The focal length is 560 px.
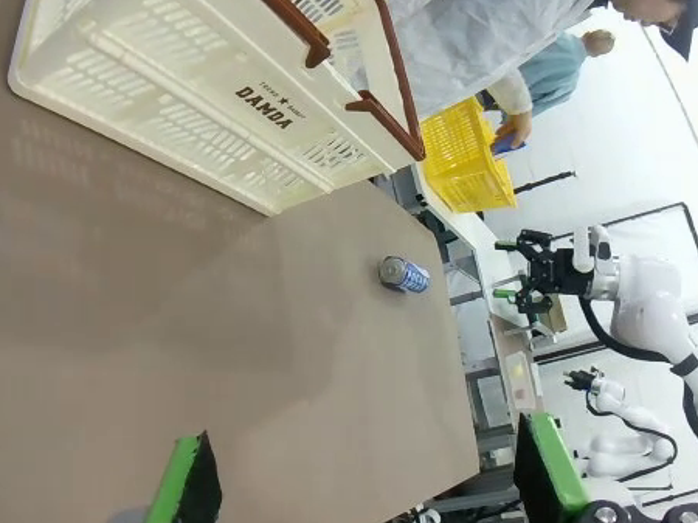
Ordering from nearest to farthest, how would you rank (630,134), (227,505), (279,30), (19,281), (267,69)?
(19,281) → (279,30) → (267,69) → (227,505) → (630,134)

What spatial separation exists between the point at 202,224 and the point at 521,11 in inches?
31.73

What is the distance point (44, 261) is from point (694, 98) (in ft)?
13.319

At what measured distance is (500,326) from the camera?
9.516 feet

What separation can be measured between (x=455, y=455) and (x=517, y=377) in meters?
1.913

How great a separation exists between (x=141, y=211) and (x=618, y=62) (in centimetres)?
398.9

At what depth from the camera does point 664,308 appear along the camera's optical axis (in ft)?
2.731

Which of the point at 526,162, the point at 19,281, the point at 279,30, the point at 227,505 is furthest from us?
the point at 526,162

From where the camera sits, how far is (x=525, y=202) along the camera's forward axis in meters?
3.877

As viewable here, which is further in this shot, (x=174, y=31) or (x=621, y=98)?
(x=621, y=98)

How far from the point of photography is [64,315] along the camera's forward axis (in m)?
0.375

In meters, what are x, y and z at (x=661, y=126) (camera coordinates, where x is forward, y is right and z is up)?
(3.387, 2.148, 0.944)

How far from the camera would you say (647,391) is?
11.079 ft

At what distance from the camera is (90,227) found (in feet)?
1.380

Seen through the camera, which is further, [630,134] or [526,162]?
[526,162]

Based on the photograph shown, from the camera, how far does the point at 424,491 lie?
88.3cm

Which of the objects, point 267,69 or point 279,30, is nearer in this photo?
point 279,30

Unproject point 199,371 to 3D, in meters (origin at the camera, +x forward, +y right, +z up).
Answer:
(0.494, -0.137, -0.100)

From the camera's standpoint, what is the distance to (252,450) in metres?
0.526

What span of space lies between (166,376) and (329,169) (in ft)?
0.918

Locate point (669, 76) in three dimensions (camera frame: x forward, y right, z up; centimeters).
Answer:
(336.9, 225.1, 131.6)

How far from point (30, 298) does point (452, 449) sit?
2.983ft

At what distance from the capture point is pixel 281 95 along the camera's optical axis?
45.8 cm
